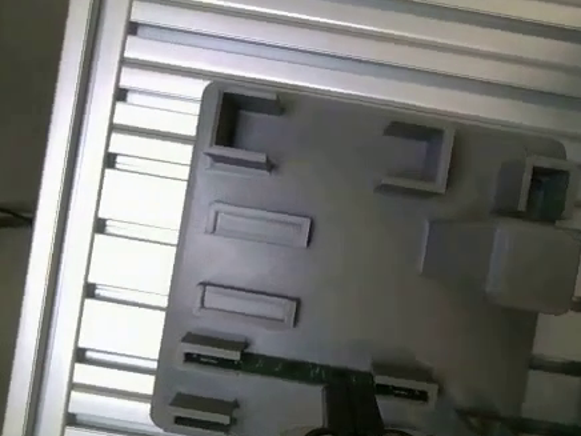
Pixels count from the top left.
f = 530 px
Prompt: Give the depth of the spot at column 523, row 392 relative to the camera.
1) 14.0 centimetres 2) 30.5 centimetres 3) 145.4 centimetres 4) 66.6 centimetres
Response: 2

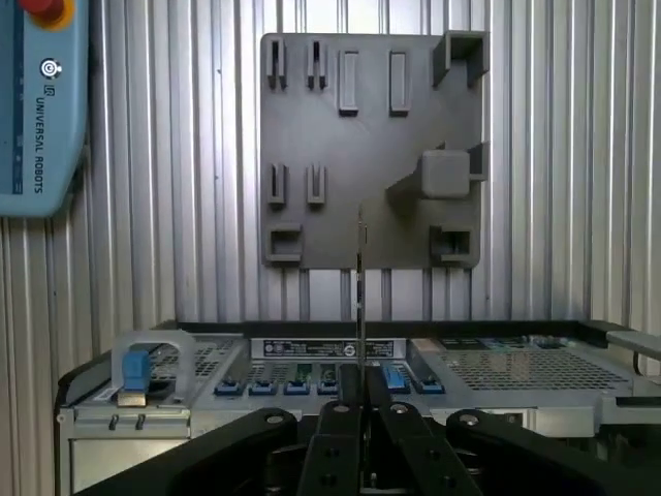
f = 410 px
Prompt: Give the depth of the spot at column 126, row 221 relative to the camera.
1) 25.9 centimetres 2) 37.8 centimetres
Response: 2

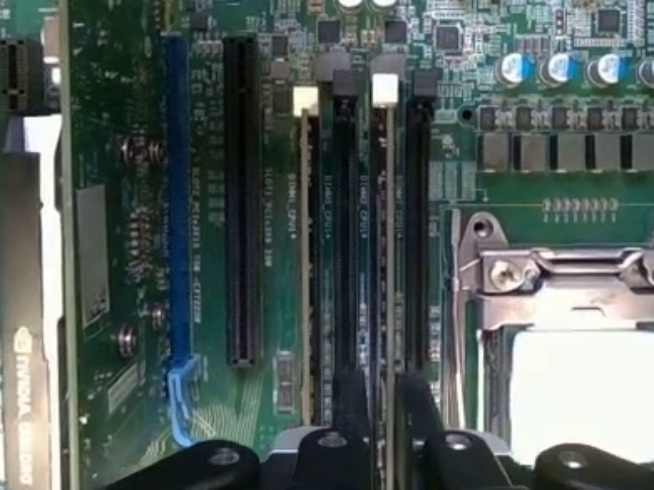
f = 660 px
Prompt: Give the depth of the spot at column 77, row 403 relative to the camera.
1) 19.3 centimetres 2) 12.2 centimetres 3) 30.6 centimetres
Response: 2

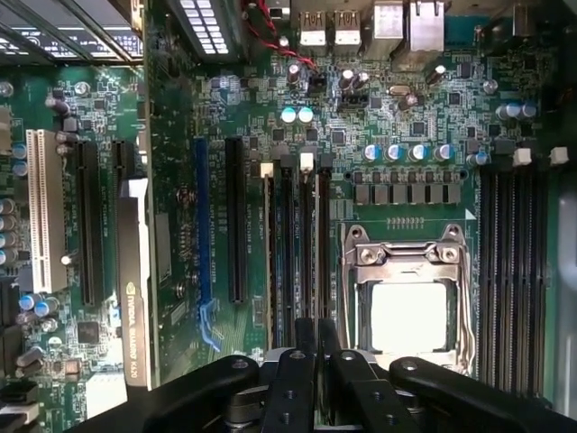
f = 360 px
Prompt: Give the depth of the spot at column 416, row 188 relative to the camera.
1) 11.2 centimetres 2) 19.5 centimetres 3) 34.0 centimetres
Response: 2

